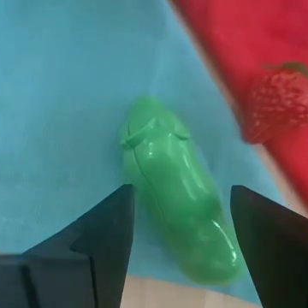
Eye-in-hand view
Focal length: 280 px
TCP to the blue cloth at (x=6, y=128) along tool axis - 2cm.
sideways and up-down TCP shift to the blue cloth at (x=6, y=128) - Left 7cm, up 2cm.
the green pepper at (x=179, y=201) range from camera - 11cm.
